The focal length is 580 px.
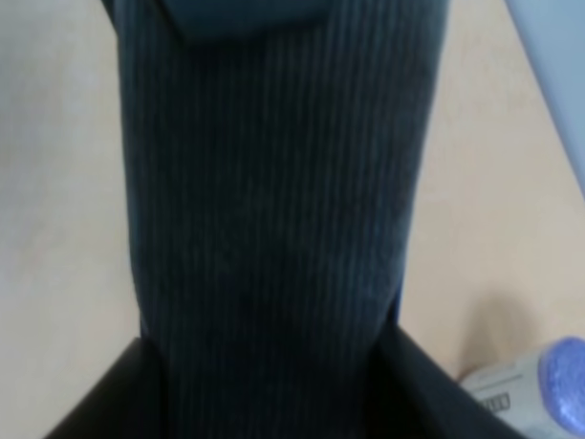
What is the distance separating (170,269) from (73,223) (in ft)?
1.147

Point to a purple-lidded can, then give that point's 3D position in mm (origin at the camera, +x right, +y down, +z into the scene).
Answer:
[554,394], at (154, 103, 343)

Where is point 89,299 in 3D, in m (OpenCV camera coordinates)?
(-0.137, 0.054, 0.401)

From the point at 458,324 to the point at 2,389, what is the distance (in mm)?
337

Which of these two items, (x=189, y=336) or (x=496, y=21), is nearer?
(x=189, y=336)

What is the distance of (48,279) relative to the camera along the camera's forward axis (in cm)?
39.9

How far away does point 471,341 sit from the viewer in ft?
1.573

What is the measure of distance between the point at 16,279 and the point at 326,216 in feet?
1.164

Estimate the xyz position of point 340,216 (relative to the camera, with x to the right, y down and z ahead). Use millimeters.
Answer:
(8, 0, 95)

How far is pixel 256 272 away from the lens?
97 mm

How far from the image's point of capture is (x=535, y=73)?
616 millimetres

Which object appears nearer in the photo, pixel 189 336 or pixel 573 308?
pixel 189 336

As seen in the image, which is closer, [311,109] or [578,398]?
[311,109]

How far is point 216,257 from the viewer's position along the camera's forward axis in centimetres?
9.6

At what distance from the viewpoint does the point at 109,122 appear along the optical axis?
0.462m

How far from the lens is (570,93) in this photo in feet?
1.996

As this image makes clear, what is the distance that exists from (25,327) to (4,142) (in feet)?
0.453

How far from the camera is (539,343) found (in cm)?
49.9
